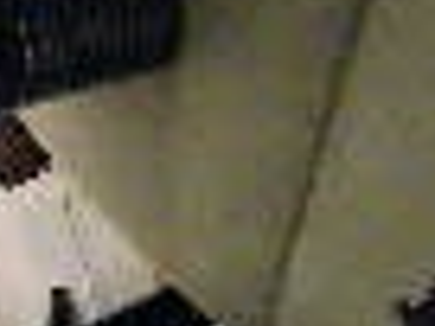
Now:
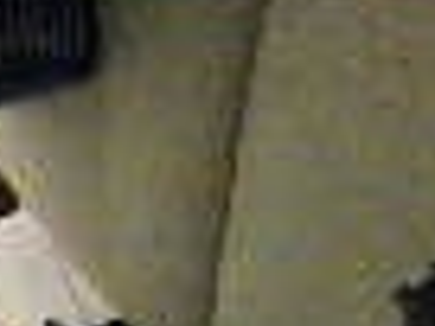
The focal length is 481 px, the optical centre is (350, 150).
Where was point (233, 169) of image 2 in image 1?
[316, 163]
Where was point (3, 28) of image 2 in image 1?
[81, 24]
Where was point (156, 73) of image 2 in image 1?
[239, 69]
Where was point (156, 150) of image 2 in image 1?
[233, 140]
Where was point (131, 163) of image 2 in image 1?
[203, 150]
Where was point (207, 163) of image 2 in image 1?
[290, 156]
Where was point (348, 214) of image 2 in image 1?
[431, 211]
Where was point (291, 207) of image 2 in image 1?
[373, 202]
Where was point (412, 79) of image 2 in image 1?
out of view
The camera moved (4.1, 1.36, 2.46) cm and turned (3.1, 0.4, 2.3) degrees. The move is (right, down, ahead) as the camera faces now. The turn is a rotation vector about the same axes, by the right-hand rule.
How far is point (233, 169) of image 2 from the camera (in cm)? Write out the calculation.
Match in image 1: (316, 163)
Lens distortion: small
Corrected for the turn = (316, 163) rotated by (-3.1, -0.4, -2.3) degrees = (314, 191)
Disparity in x = 314 - 233 = 81 px
Pixels from centre = 314 - 350 = -36 px
Depth = (focal length · move right - pixels from centre · move ahead) / disparity = (481 · 4.1 - (-36) · 2.46) / 81 = (1972.1 - (-88.56)) / 81 = 2060.66 / 81 = 25.4 cm
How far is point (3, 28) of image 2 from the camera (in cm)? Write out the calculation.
Match in image 1: (81, 24)
Lens distortion: too large to triangulate
Estimated depth ≈ 22.6 cm
